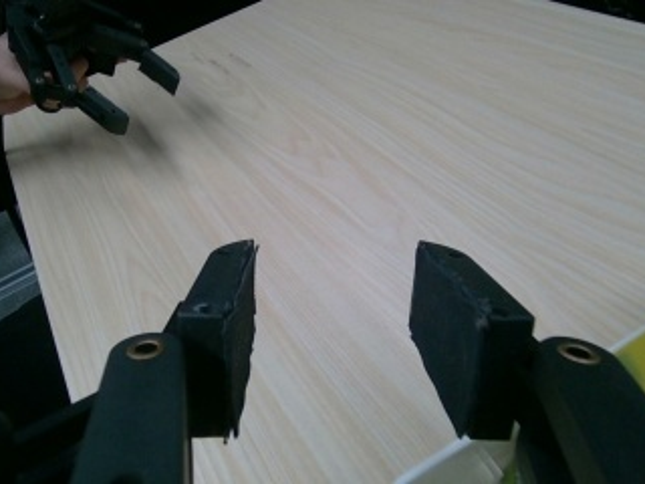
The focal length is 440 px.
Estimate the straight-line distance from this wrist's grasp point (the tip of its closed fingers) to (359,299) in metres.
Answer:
0.17

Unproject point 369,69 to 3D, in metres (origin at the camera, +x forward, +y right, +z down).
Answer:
(0.465, 0.049, -0.182)

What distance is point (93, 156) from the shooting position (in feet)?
1.43

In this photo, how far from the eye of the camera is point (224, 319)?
70mm

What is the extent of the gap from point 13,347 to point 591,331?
47.0cm

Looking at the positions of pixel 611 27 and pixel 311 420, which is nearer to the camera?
pixel 311 420

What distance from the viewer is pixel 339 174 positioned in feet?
1.20

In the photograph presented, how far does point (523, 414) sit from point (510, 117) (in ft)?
1.18

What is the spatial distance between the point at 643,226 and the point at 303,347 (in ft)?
0.76

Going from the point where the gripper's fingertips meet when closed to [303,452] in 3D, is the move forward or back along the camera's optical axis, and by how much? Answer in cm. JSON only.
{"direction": "forward", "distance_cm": 11.4}

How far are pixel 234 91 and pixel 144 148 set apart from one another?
11.9cm

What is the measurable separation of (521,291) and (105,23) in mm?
402

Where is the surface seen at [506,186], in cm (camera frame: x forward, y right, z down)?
(33.2, 13.5, -4.1)

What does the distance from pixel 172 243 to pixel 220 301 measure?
0.29 metres

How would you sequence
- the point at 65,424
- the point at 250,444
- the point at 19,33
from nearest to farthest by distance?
the point at 65,424 → the point at 250,444 → the point at 19,33

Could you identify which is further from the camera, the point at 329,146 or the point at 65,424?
the point at 329,146

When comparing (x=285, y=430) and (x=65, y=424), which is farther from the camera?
(x=285, y=430)

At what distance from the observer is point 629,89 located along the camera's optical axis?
385 millimetres

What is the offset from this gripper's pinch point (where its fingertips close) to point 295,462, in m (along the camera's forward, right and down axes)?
(0.112, -0.015, 0.107)

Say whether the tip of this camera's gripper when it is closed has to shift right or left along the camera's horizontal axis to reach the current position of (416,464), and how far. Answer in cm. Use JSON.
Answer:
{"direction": "right", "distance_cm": 4.5}

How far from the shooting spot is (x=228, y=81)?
1.631 feet

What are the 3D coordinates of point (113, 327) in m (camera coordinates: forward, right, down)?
(0.294, -0.145, 0.060)

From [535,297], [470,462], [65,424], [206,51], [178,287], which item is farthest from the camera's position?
[206,51]

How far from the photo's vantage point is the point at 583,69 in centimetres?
41.4

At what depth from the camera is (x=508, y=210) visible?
1.038ft

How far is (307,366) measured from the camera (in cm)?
25.8

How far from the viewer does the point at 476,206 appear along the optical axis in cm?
32.2
